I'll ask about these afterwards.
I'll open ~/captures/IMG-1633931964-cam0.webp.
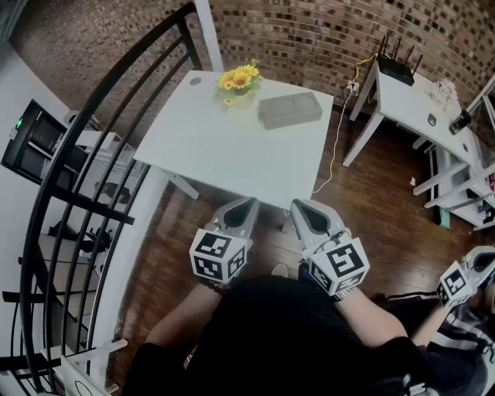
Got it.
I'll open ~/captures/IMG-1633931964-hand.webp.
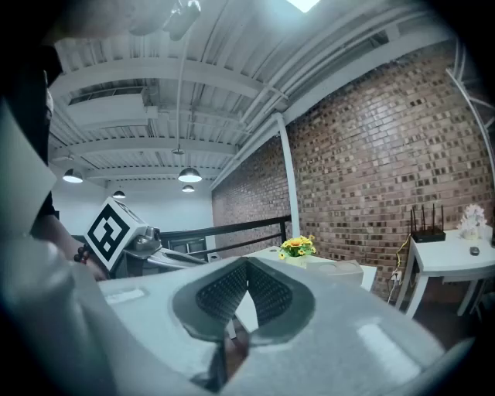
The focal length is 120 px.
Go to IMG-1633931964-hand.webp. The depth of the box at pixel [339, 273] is 35 cm.
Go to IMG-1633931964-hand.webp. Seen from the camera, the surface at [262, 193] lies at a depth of 222 cm.
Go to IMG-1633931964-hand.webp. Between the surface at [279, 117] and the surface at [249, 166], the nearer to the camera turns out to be the surface at [279, 117].
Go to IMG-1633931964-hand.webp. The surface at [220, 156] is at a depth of 361 cm.
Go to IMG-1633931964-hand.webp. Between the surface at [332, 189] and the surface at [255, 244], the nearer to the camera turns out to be the surface at [332, 189].
